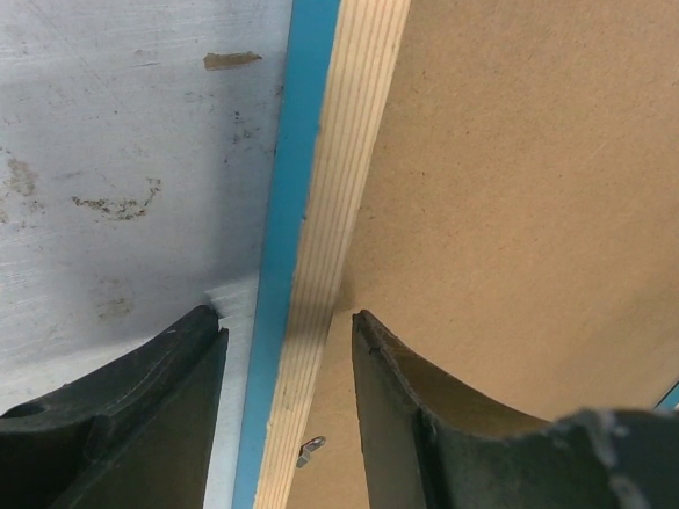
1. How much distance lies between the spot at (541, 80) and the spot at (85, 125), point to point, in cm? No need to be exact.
12
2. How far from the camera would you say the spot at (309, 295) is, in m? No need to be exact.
0.14
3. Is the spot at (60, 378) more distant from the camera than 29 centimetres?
Nope.
